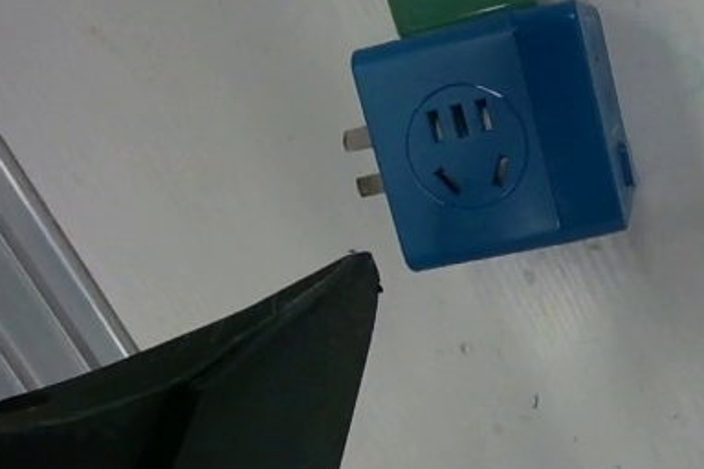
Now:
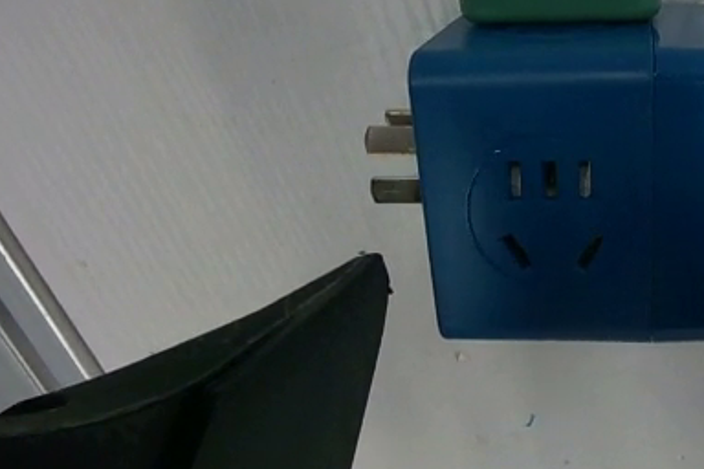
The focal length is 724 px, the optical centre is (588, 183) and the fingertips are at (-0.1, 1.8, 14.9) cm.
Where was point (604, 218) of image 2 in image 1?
[505, 143]
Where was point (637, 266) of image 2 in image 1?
[537, 178]
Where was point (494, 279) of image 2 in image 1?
[435, 208]
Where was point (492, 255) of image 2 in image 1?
[431, 188]
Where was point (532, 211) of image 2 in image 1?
[453, 148]
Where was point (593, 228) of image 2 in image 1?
[498, 152]
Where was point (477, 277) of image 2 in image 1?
[423, 209]
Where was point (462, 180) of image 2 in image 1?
[399, 133]
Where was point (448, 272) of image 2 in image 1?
[401, 210]
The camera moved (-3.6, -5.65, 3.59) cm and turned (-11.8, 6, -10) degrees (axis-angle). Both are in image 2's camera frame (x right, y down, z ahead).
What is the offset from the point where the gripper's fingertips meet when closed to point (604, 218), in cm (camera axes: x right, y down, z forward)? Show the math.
Same point in image 1: (505, 143)
Lens distortion: small
With the camera's turn undone = (505, 143) rotated by (11.8, -6, 10) degrees = (445, -34)
Disparity in y = -34 − 218 = -252 px
Pixels from centre = -34 − 183 = -217 px
Depth = (focal length × move down − pixels from centre × move ahead) ÷ disparity = (724 × (-5.65) − (-217) × 3.59) ÷ (-252) = (-4090.6 − (-779.03)) ÷ (-252) = -3311.57 ÷ (-252) = 13.1 cm
Right of the camera = (x − centre x) × depth ÷ focal length = (604 − 588) × 13.1 ÷ 724 = 0.3 cm
Down from the camera = (y − centre y) × depth ÷ focal length = (218 − 183) × 13.1 ÷ 724 = 0.6 cm
Offset = (right, down, depth) − fingertips = (0.3, 0.6, 13.1) − (-0.1, 1.8, 14.9) = (0.4, -1.2, -1.8) cm
Is that point where the fingertips would close? no
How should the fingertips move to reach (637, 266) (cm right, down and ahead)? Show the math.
Same point in image 1: (537, 178)
Lens distortion: small
With the camera's turn undone = (537, 178) rotated by (11.8, -6, 10) degrees = (473, 10)
Disparity in y = 10 − 266 = -256 px
Pixels from centre = 10 − 183 = -173 px
Depth = (focal length × move down − pixels from centre × move ahead) ÷ disparity = (724 × (-5.65) − (-173) × 3.59) ÷ (-256) = (-4090.6 − (-621.07)) ÷ (-256) = -3469.53 ÷ (-256) = 13.6 cm
Right of the camera = (x − centre x) × depth ÷ focal length = (637 − 588) × 13.6 ÷ 724 = 0.9 cm
Down from the camera = (y − centre y) × depth ÷ focal length = (266 − 183) × 13.6 ÷ 724 = 1.6 cm
Offset = (right, down, depth) − fingertips = (0.9, 1.6, 13.6) − (-0.1, 1.8, 14.9) = (1.0, -0.2, -1.3) cm
Is that point where the fingertips would close? maybe
